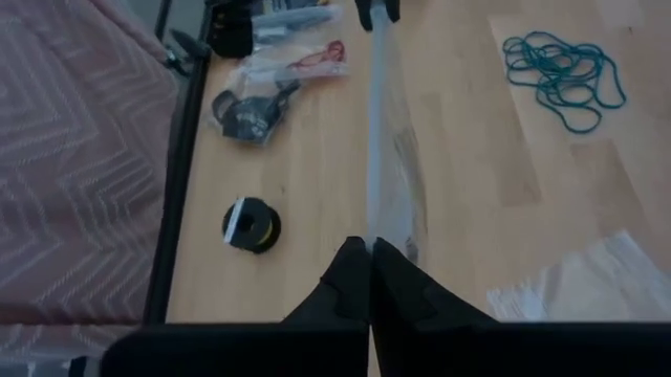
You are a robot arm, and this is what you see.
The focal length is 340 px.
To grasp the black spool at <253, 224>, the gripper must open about 7.5 centimeters.
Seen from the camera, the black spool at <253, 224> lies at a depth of 42.4 centimeters.
